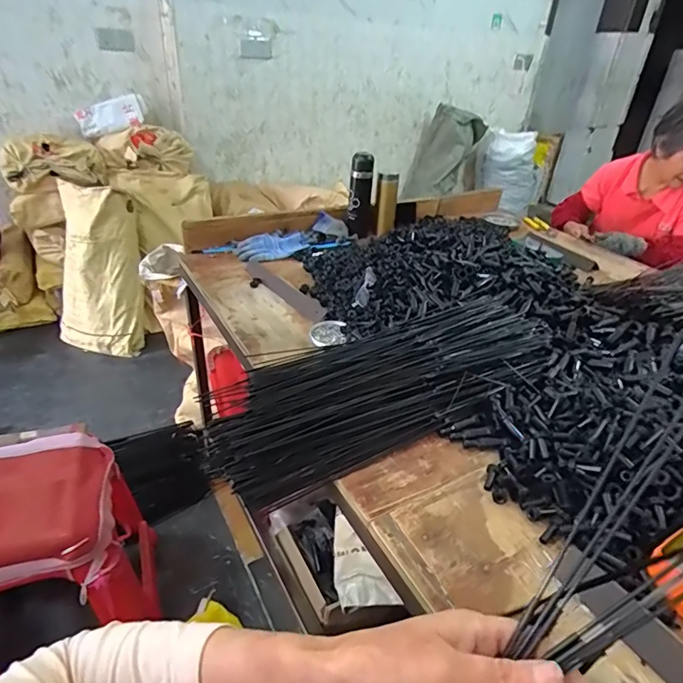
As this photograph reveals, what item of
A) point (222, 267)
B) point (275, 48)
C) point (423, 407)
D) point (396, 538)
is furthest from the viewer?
point (275, 48)

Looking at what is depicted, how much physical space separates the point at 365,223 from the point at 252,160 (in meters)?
1.488

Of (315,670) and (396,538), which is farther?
(396,538)

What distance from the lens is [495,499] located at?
603 mm

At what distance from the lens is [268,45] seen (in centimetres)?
238.6

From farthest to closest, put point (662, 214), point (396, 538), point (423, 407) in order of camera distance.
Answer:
point (662, 214)
point (423, 407)
point (396, 538)

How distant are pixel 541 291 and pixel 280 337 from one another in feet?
1.874

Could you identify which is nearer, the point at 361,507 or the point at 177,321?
the point at 361,507

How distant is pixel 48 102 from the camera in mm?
2170

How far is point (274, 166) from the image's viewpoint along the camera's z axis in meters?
2.693

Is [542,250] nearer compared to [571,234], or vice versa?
[542,250]

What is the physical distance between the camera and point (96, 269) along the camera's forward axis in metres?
1.839

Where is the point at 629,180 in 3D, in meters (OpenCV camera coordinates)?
(0.909, -0.507, 1.479)

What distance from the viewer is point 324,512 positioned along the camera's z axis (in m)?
1.199

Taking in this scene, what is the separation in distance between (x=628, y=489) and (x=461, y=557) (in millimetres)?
224

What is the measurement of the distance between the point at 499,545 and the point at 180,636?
1.238ft

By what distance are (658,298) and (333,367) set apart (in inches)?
29.49

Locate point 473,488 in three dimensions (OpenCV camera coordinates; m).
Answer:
(0.176, 0.195, 0.626)

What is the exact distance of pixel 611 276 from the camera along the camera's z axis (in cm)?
121.4

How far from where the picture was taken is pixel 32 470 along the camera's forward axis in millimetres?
906

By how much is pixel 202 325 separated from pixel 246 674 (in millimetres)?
1112

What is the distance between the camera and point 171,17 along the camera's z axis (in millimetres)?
2114

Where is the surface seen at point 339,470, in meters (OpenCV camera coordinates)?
(-0.002, 0.173, 0.632)
